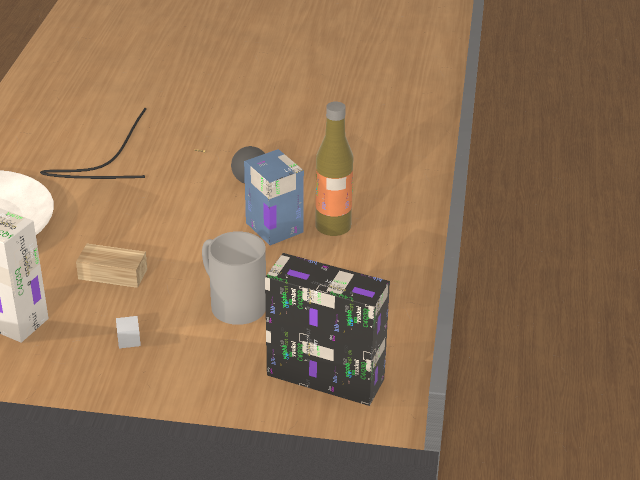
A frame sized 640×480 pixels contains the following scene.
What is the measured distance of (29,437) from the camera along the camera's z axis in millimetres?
1320

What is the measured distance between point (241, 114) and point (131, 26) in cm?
43.3

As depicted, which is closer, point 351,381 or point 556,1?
point 351,381

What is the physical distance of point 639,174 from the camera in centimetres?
384.2

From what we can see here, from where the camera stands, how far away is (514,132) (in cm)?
402.5

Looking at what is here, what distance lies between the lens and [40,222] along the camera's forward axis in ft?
6.87

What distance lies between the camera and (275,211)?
80.59 inches

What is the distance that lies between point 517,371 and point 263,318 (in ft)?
4.42

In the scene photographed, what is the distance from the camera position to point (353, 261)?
2050 millimetres

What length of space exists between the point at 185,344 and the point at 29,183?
1.611ft

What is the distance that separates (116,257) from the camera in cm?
199.3

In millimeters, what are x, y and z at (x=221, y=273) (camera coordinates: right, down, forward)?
(-145, 49, 1870)

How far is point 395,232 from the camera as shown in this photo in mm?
2114

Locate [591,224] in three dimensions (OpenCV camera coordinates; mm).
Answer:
(777, -44, 3633)

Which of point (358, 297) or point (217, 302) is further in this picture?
point (217, 302)

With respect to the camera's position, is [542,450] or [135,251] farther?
[542,450]

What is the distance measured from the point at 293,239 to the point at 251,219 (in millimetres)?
78

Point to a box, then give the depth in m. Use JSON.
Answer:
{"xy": [326, 328], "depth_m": 1.732}
